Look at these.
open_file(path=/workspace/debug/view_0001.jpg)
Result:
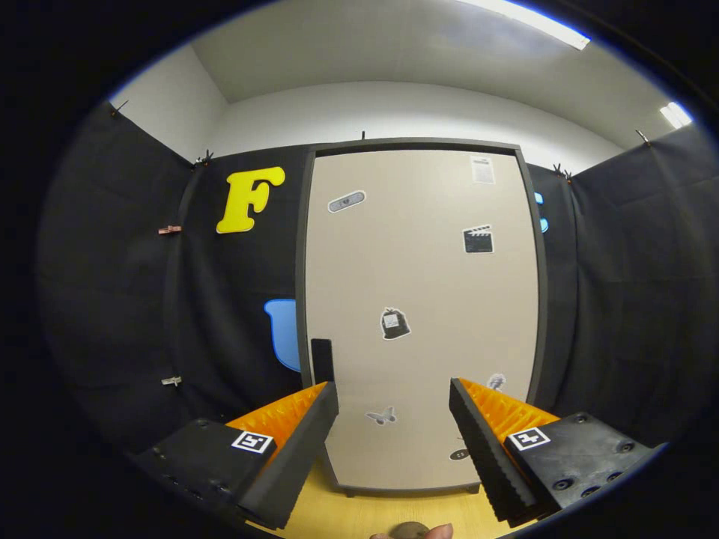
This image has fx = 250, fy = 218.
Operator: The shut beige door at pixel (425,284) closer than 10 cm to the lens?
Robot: no
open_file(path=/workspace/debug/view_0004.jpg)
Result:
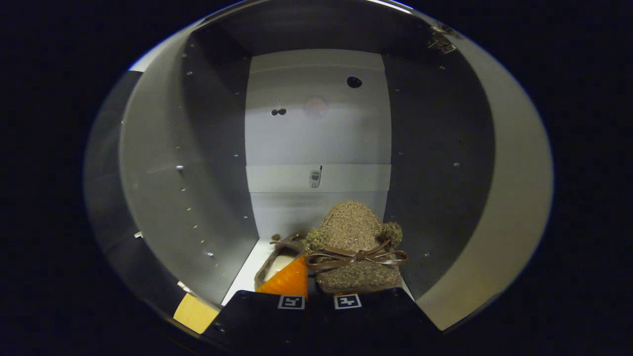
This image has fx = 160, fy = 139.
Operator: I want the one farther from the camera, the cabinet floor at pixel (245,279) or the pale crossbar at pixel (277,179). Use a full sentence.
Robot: In terms of distance to the camera, between the cabinet floor at pixel (245,279) and the pale crossbar at pixel (277,179) the larger belongs to the pale crossbar.
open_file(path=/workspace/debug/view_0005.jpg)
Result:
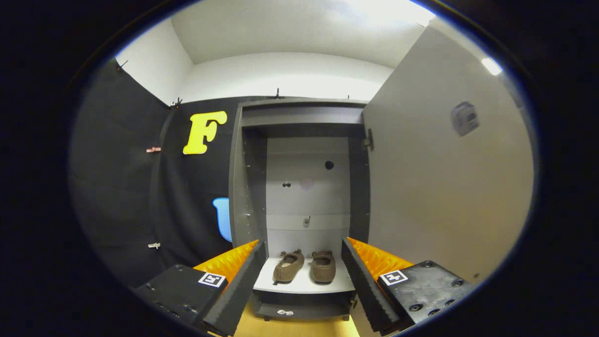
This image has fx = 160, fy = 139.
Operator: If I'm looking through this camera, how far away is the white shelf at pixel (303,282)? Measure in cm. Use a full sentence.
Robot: The white shelf at pixel (303,282) appears at a camera distance of 37.8 cm.
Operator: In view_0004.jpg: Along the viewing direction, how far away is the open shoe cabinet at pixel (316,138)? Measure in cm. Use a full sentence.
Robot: In camera coordinates, the open shoe cabinet at pixel (316,138) has a depth of 33.5 cm.
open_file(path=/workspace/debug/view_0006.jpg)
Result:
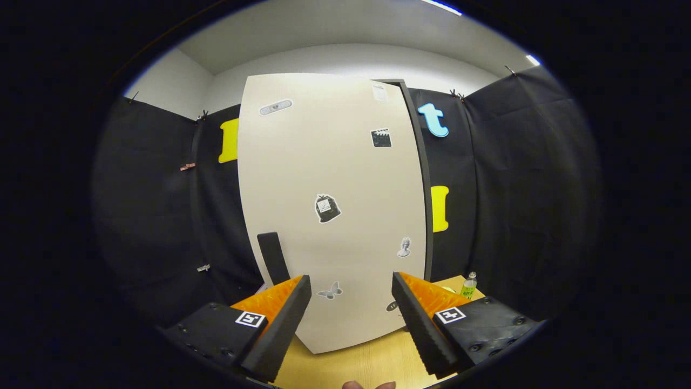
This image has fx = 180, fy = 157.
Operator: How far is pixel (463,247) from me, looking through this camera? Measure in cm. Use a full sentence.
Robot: The distance from the camera to pixel (463,247) comes out to 77.3 cm.
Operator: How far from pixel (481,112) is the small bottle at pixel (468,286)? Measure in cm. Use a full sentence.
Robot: The Euclidean distance from the small bottle at pixel (468,286) to pixel (481,112) measures 97.5 cm.
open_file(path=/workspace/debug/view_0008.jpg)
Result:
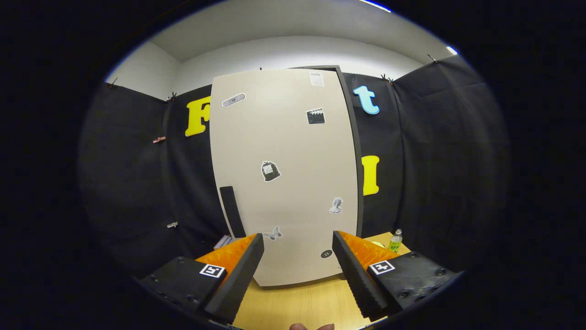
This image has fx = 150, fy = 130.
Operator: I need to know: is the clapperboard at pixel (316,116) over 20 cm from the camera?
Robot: yes
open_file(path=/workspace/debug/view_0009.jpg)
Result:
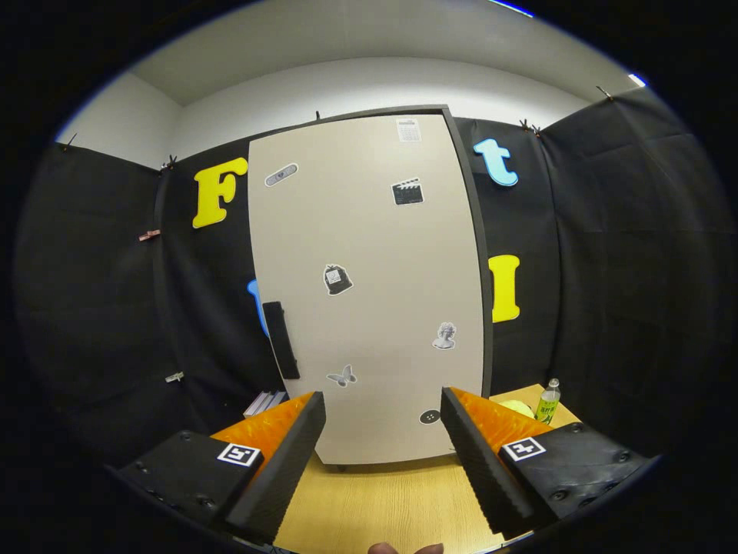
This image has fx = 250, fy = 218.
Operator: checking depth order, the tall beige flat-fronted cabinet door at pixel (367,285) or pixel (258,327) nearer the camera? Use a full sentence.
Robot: Comparing the tall beige flat-fronted cabinet door at pixel (367,285) and pixel (258,327), the smaller distance from the camera belongs to the tall beige flat-fronted cabinet door at pixel (367,285).
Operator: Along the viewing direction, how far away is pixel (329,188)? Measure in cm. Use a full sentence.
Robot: The distance from the camera to pixel (329,188) comes out to 35.6 cm.
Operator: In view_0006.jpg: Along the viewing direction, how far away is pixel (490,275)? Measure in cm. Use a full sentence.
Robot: Pixel (490,275) lies at roughly 62.4 cm from the camera.
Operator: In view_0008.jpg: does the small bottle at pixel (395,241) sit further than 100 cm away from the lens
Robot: no
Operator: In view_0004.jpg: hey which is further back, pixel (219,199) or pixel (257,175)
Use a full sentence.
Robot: Between pixel (219,199) and pixel (257,175), the one lying at greater depth is pixel (257,175).
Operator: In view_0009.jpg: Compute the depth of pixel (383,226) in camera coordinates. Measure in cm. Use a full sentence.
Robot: In camera coordinates, pixel (383,226) has a depth of 34.8 cm.
